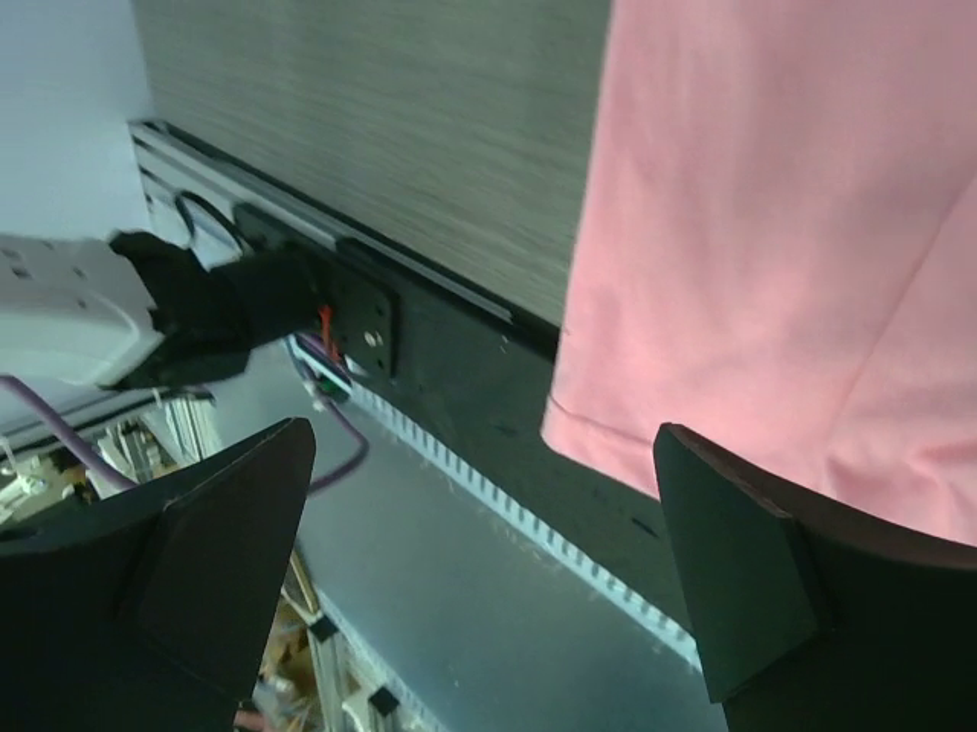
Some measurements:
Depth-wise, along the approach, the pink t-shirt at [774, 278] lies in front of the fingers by 76 mm.
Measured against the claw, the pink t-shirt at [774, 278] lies right.
